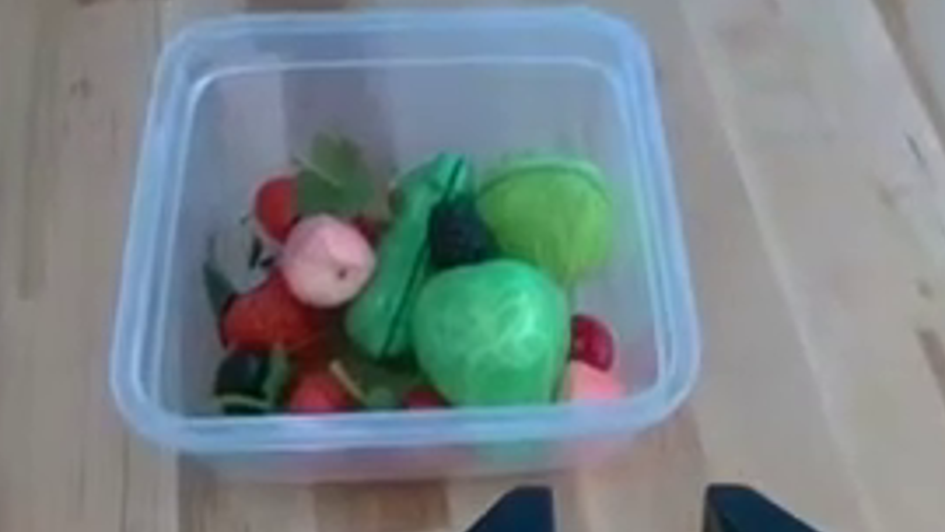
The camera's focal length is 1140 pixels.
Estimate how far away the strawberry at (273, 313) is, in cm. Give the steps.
Real span ≈ 3.6 cm
Endpoints: (226, 308), (330, 320)
Span in pixels = √((330 - 226)² + (320 - 308)²) = 105 px
Distance from the camera = focal length · real span / span in pixels = 1140 · 3.6 / 105 = 39.1 cm
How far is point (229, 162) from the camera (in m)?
0.417
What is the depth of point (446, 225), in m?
0.382
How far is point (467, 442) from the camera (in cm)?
33.6
